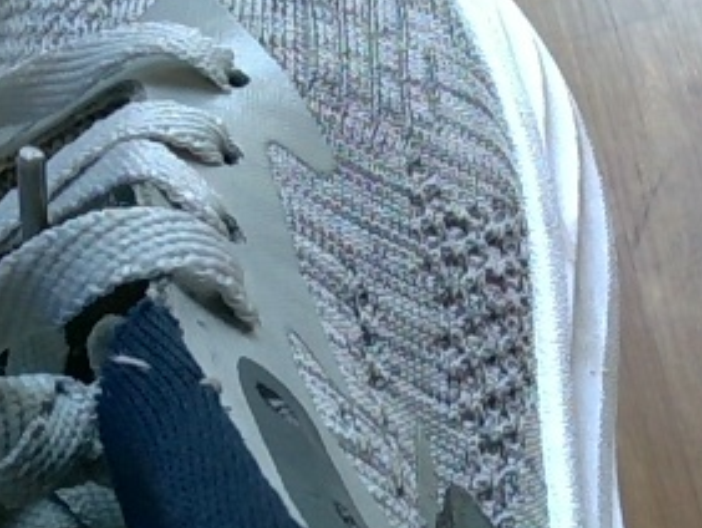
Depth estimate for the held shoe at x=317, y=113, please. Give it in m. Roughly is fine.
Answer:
0.13 m.
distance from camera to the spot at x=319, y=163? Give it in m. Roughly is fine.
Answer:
0.12 m.
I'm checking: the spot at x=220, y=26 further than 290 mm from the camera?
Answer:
No.
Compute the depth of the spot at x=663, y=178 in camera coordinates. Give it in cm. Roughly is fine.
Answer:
59 cm.
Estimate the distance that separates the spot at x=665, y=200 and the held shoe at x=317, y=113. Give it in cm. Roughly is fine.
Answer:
50 cm.
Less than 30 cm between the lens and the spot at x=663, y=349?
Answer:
No.
